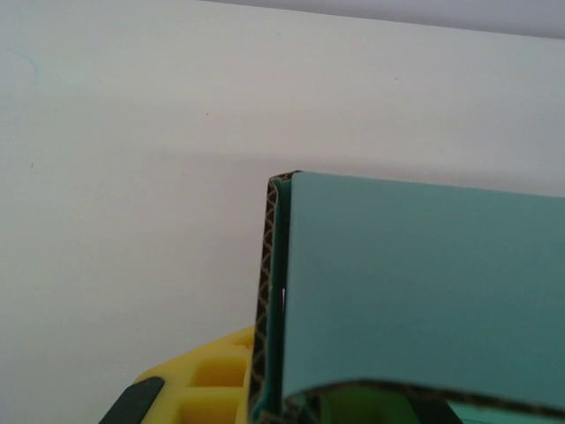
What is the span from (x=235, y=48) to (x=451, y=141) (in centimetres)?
22.8

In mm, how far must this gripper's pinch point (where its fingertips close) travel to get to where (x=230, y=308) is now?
125

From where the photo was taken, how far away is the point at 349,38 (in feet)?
1.250

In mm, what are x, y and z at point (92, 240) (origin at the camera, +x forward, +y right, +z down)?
(223, -121, 19)

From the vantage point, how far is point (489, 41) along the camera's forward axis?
16.29 inches

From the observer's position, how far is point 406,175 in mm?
286

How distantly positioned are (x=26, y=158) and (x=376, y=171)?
0.266m

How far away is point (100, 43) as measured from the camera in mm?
325

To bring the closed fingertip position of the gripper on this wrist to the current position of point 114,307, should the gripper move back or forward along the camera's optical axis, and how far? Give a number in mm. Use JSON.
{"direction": "forward", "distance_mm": 110}

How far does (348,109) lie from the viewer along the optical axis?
0.319m

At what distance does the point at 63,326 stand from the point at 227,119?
191 millimetres

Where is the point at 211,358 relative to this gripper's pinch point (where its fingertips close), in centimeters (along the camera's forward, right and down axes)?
(-2.2, -1.6, -0.4)

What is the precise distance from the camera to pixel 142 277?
0.214 meters

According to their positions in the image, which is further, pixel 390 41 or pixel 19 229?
pixel 390 41

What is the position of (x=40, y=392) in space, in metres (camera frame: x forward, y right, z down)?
(0.177, -0.123, 0.093)

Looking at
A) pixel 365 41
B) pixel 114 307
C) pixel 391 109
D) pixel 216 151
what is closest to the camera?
pixel 114 307

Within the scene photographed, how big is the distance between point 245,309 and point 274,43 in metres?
0.277

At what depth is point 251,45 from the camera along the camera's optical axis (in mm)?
352

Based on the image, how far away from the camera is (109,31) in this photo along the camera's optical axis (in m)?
0.337

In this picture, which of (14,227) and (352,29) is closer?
(14,227)

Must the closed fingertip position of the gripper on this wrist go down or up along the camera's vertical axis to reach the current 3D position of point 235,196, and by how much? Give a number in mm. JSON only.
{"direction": "up", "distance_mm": 46}

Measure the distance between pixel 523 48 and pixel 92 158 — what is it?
1.613 feet

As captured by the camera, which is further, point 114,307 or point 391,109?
point 391,109

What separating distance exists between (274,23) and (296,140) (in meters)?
0.172

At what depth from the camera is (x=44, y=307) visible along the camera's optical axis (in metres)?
0.198

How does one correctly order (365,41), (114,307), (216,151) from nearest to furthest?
1. (114,307)
2. (216,151)
3. (365,41)

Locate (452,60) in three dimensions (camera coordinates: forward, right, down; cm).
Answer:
(38.4, 19.4, -17.0)
